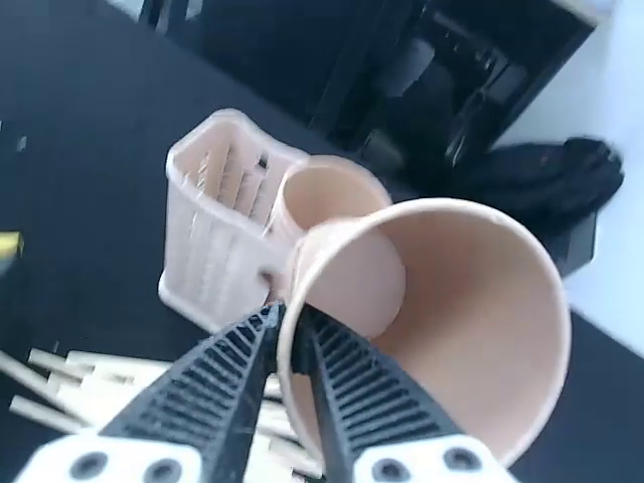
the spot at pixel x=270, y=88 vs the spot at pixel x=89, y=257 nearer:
the spot at pixel x=89, y=257
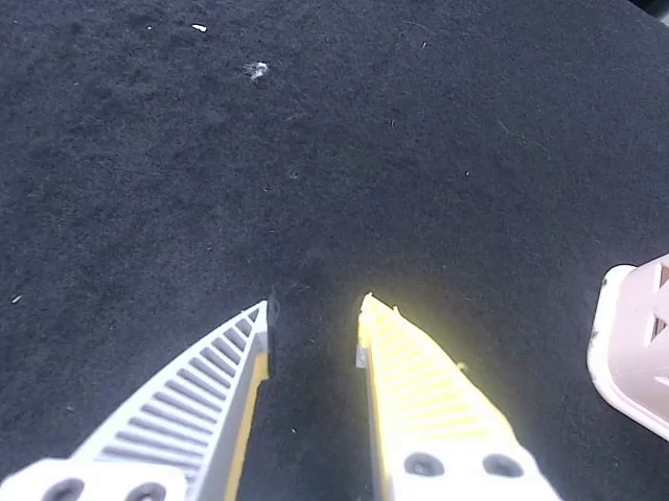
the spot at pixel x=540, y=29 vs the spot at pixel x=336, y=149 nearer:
the spot at pixel x=336, y=149
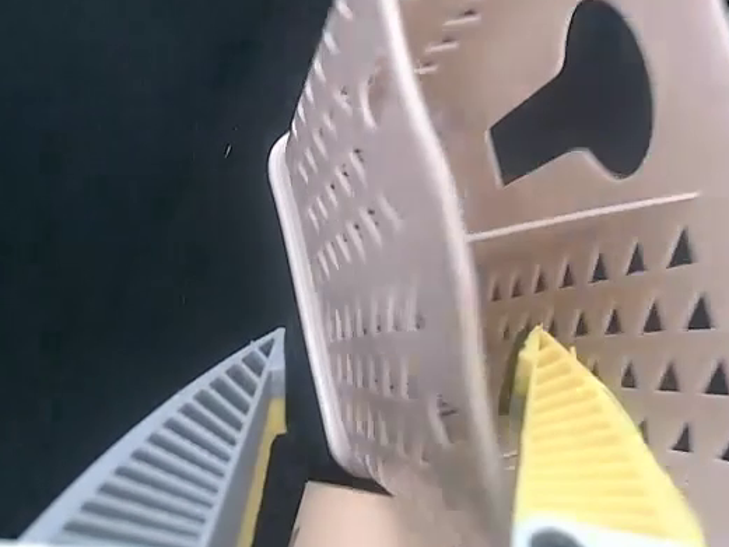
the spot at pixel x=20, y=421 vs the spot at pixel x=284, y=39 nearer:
the spot at pixel x=20, y=421
